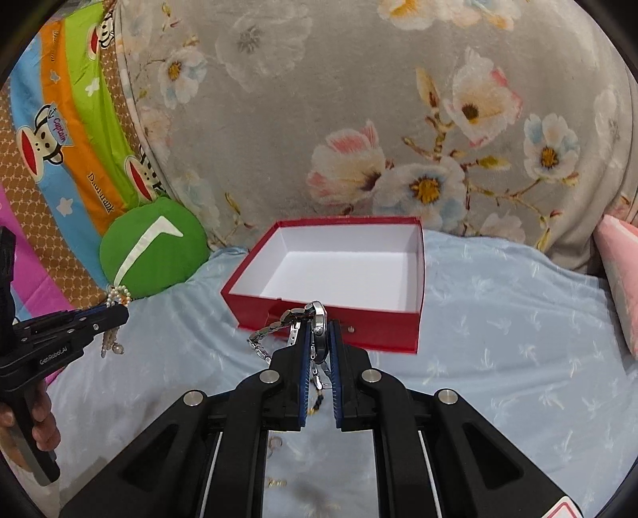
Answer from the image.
- How far away does the sheet at x=499, y=339 sit from the point where this was shot in cm?
- Roughly 31.5 cm
- what is distance between the point at x=256, y=130 and the silver metal wristwatch at x=317, y=323
Use cm.
- Roughly 48.7 cm
- Is the silver metal wristwatch at x=317, y=323 farther from the camera than the point at x=400, y=269, or is it the other way around?
- The point at x=400, y=269
- Which object, the point at x=256, y=130 or the point at x=261, y=208, has more distance to the camera?
- The point at x=261, y=208
- Pick the farther one: the point at x=138, y=220 or the point at x=140, y=405.
- The point at x=138, y=220
